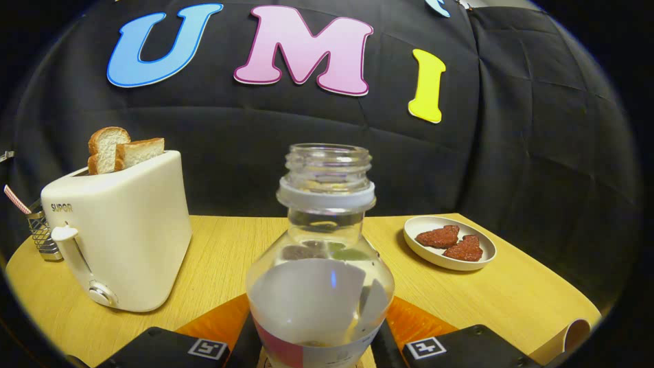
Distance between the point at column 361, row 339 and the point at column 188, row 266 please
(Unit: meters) 0.250 m.
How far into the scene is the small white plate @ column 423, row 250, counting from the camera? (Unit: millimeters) 309 mm.
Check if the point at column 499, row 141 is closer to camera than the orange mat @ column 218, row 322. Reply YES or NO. NO.
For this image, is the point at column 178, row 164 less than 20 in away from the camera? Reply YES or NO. YES.
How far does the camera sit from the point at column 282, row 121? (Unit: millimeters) 491 mm.
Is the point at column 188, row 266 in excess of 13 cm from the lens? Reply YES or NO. YES.
